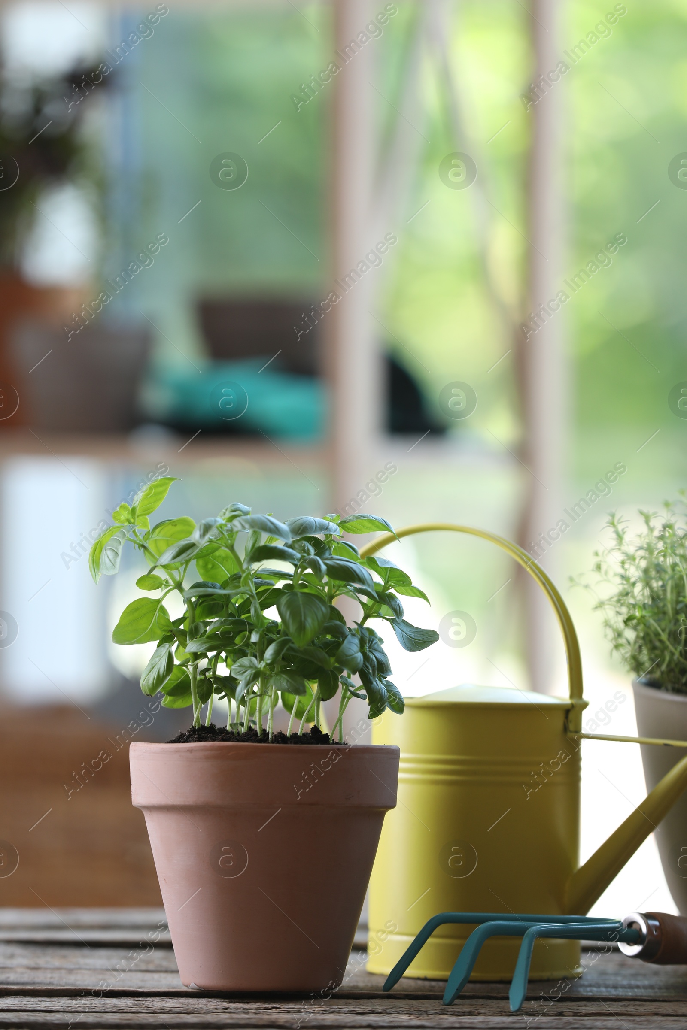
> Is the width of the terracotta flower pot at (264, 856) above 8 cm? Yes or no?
yes
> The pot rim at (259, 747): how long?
approx. 13.9 cm
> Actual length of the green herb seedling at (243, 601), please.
approx. 18.3 cm
